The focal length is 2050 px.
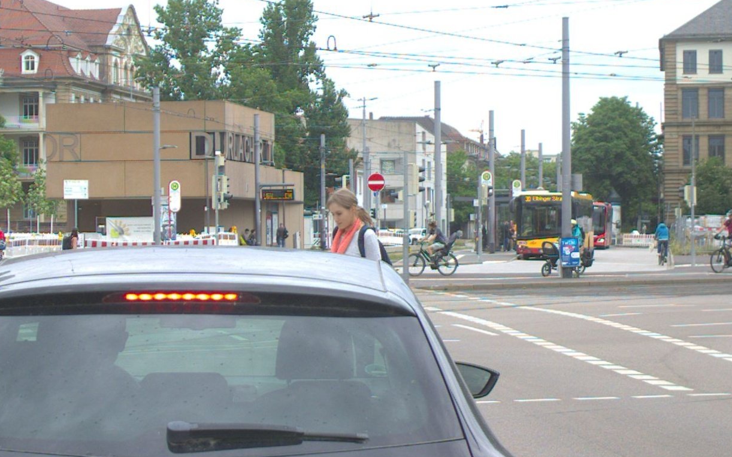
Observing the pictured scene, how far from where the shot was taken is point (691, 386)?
69.9 ft

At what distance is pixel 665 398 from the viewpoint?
19.7 metres

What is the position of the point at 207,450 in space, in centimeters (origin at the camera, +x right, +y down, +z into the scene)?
(-33, 46, 423)

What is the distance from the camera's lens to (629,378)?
72.5 ft

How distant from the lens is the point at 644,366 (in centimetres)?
2395

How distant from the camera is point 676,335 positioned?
2949 cm

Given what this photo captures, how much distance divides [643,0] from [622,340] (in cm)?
994

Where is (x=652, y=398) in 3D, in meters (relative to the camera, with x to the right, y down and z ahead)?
(2.73, 1.62, 19.68)

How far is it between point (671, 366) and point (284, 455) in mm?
19986

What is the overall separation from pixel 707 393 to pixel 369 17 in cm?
1936

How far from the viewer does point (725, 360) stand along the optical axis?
24.9 m

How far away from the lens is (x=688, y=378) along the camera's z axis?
22.1 metres

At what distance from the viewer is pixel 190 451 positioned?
168 inches

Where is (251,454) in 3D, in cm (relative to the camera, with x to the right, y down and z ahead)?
(-24, 47, 429)

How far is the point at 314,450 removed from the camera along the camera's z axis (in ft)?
14.3
